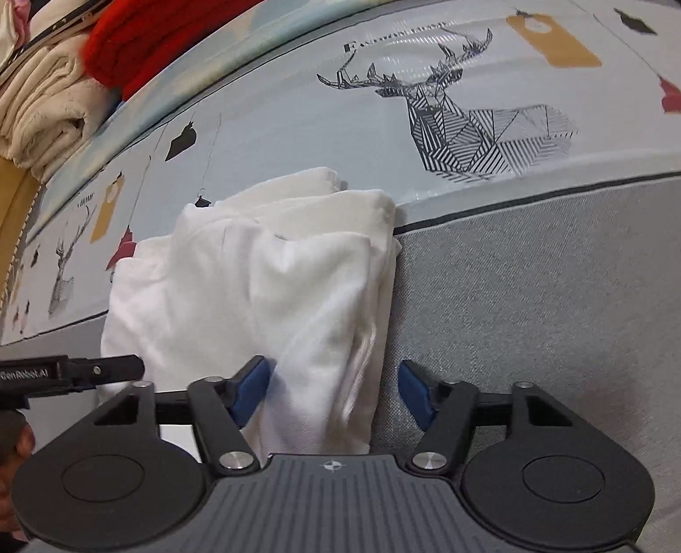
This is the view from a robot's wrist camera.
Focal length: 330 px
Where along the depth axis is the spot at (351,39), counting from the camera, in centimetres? 32.0 centimetres from the camera.
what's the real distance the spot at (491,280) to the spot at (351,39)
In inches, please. roughly 13.2 inches
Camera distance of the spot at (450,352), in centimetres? It's roughly 16.0 centimetres from the lens.
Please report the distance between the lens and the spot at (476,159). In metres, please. It's about 0.196 metres away.
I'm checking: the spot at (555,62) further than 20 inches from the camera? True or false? False
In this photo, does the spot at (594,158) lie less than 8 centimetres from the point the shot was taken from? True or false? False
